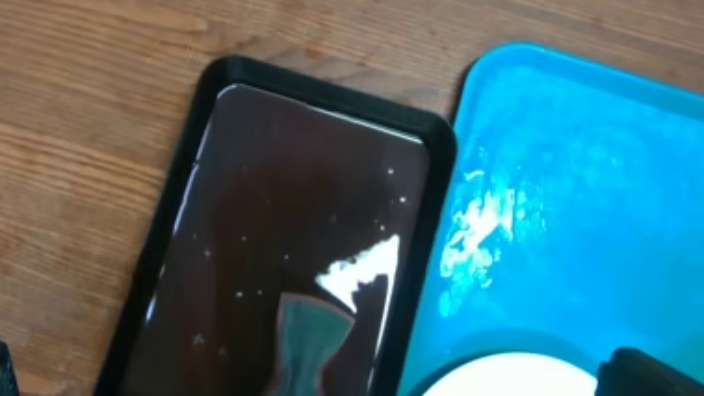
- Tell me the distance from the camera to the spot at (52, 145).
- 42.5 cm.
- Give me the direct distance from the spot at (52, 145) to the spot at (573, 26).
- 41.5 cm.
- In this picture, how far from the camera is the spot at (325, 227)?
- 44.1 cm.
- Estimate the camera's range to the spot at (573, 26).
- 49.3 cm.
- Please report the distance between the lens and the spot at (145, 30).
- 44.6 cm.
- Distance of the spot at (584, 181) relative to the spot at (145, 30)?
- 35.5 cm.
